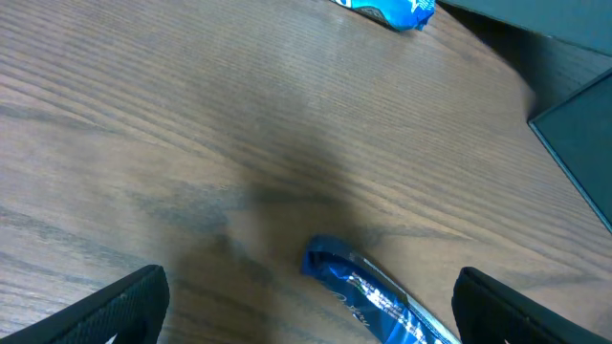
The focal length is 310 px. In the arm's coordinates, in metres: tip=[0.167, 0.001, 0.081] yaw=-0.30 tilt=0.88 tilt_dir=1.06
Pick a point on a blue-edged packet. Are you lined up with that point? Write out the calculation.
Blue-edged packet: pixel (398, 320)
Spot straight below the gripper: (265, 292)
Error right in the picture ≈ 0.076 m
Error up in the picture ≈ -0.015 m
Picture right, in the arm's axes = (cos(yaw), sin(yaw)) = (cos(-0.30), sin(-0.30)) = (0.955, -0.296)
Picture up, in the arm's axes = (-sin(yaw), cos(yaw)) = (0.296, 0.955)
Move = error right * picture right + error up * picture up = 0.076 * (0.955, -0.296) + (-0.015) * (0.296, 0.955) = (0.068, -0.037) m
New position = tip + move = (0.167, 0.001) + (0.068, -0.037) = (0.235, -0.036) m
Length of the move = sqrt(0.068^2 + (-0.037)^2) = 0.077 m
Lined up (within 0.02 m)? 0.077 >= 0.02, so no
